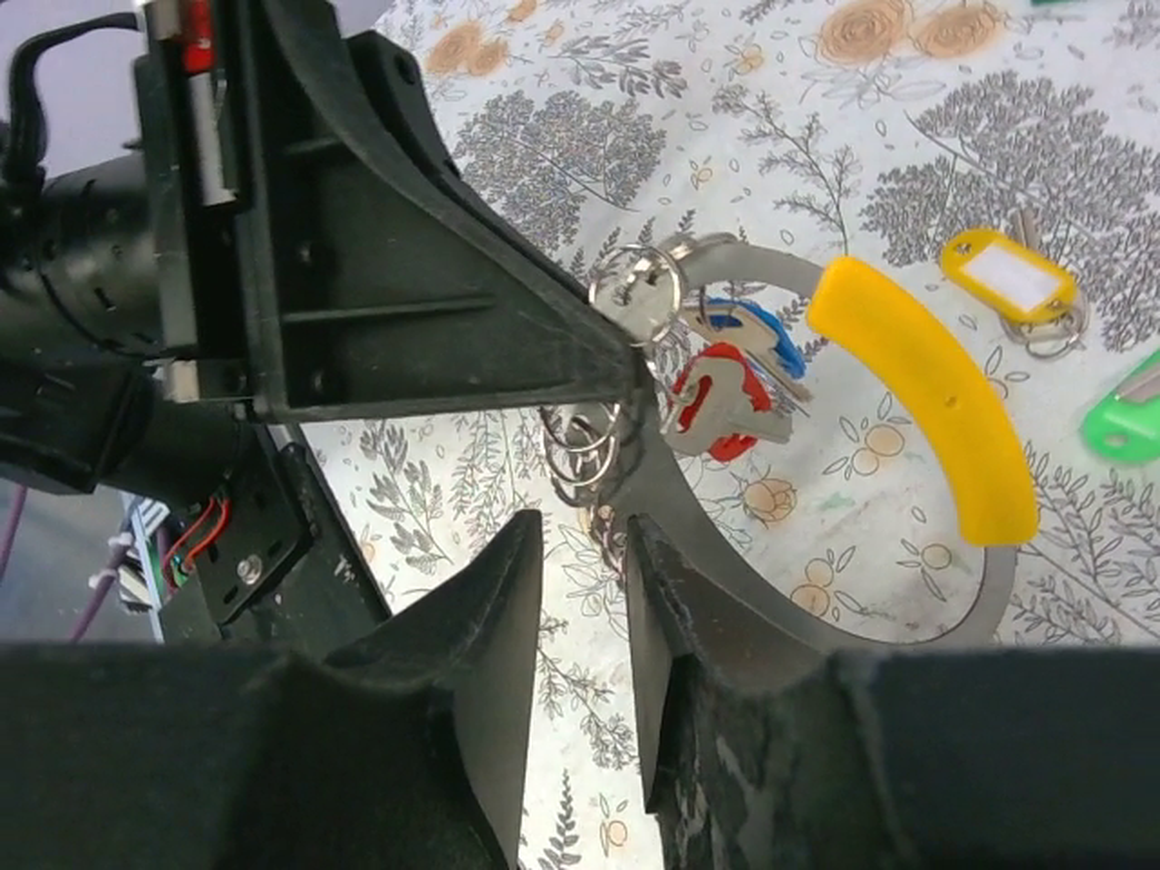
<question>Hey, how wide's the yellow tag seen at <997, 270>?
Options: 10.4 cm | 5.0 cm | 2.4 cm</question>
<answer>2.4 cm</answer>
<question>Order the blue tag seen at <791, 363> and the yellow tag seen at <997, 270> by distance to the camera: which is closest?
Options: the blue tag | the yellow tag</question>
<answer>the blue tag</answer>
<question>How long is the yellow tag seen at <997, 270> please?
Options: 10.1 cm | 4.7 cm</question>
<answer>4.7 cm</answer>
<question>Guess how far the red-tagged key seen at <727, 448> is from the lens.
Options: 18.3 cm | 32.8 cm</question>
<answer>18.3 cm</answer>
